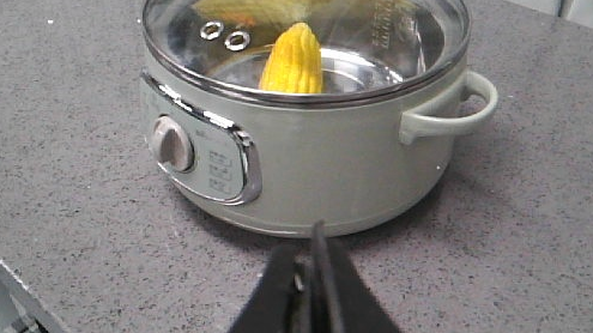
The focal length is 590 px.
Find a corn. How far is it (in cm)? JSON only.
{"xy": [292, 68], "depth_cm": 45.2}
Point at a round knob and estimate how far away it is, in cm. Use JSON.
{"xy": [170, 140], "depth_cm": 38.8}
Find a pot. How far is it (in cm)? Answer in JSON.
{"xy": [276, 162], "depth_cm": 36.6}
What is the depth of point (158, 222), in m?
0.452
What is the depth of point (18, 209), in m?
0.462
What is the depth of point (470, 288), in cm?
40.8
